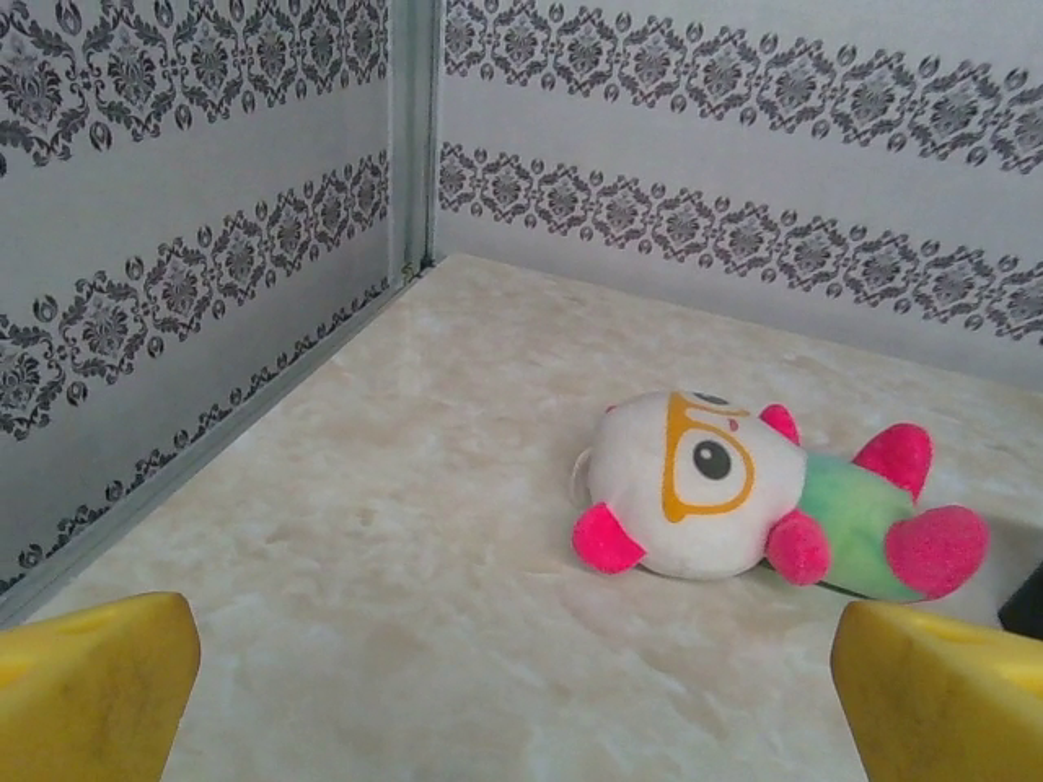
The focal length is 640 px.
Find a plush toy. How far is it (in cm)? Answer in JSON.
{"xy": [708, 489], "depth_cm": 31.3}
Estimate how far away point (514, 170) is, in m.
0.638
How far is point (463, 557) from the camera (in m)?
0.352
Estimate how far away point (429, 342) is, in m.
0.531
